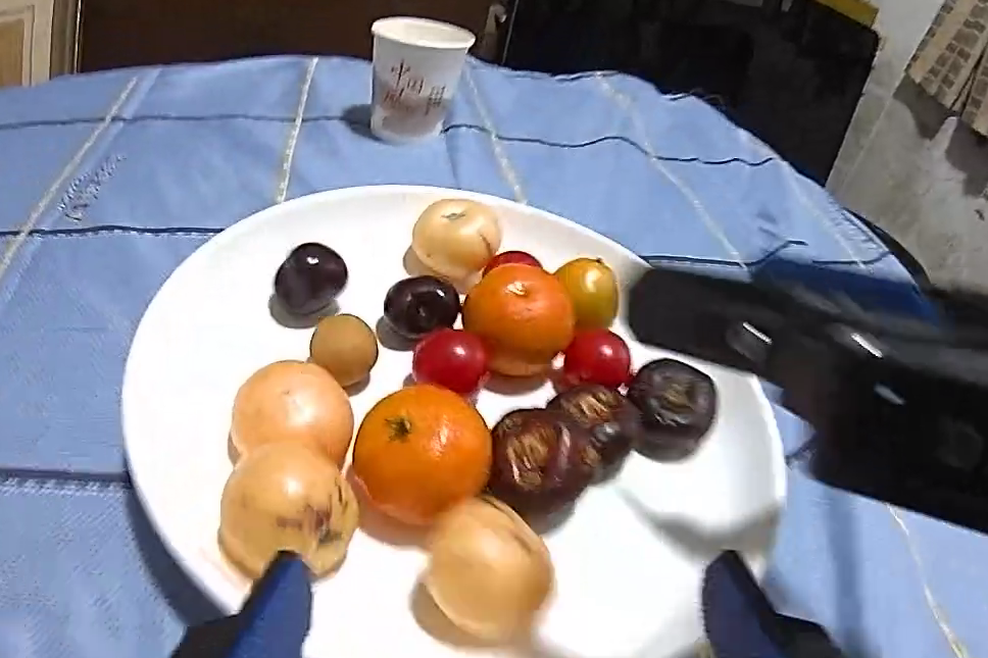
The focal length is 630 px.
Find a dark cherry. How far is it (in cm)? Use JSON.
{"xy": [421, 306], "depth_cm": 25.5}
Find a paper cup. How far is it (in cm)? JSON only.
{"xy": [414, 53], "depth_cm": 36.9}
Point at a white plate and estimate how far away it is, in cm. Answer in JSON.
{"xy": [636, 546], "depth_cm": 22.6}
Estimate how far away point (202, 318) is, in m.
0.227
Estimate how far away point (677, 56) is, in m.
1.201
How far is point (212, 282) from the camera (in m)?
0.235
